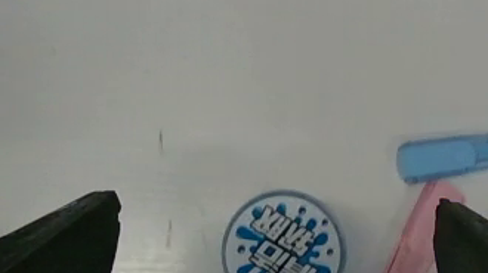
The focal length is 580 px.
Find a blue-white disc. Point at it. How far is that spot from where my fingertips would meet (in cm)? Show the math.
Where the fingertips would meet: at (272, 210), depth ≈ 14.9 cm
Blue-white disc: at (284, 247), depth ≈ 29.3 cm
Forward = object depth - fingertip depth = 29.3 - 14.9 = 14.4 cm
Right of the fingertips ≈ 0.0 cm
Down from the fingertips ≈ 3.5 cm
Total distance = √(forward² + right² + down²) = √(14.4² + 0.0² + 3.5²) = 14.8 cm
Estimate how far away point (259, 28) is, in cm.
38.8
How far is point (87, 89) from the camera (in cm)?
37.0
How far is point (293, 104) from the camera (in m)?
0.380
